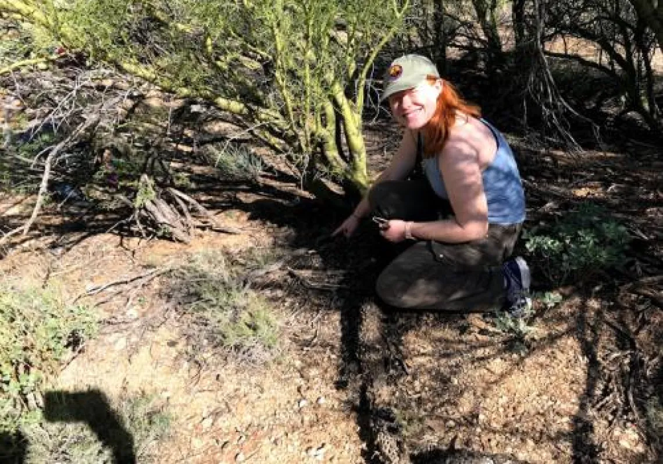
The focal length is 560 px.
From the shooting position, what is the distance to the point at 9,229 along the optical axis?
13.8 ft

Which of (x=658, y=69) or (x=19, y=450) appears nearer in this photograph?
(x=19, y=450)

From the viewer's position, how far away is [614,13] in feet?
14.4

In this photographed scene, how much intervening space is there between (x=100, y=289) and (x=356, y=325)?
5.31 ft

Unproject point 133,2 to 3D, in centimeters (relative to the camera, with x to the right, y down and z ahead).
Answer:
(-97, -113, 276)

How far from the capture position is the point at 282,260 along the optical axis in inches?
135

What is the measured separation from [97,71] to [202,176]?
172 cm

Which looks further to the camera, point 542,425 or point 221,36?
point 221,36

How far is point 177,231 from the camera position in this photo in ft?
12.1

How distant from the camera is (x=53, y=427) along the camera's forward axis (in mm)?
2594

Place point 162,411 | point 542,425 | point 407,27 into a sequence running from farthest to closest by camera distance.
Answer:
point 407,27, point 162,411, point 542,425

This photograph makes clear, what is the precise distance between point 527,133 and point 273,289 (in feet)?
8.97

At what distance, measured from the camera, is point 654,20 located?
347cm

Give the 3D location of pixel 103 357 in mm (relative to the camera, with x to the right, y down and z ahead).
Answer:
(-1209, 667, 2973)

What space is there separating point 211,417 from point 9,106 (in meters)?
2.29

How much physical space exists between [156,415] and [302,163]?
64.6 inches

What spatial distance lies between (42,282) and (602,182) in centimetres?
381

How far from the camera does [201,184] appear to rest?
427 cm

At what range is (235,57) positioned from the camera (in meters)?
3.04

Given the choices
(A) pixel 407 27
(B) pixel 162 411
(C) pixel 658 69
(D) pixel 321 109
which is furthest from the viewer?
(C) pixel 658 69

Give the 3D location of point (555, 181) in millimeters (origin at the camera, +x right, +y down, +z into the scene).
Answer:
(1601, -359, 4008)

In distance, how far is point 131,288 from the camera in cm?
340

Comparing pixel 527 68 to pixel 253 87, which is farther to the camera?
pixel 527 68
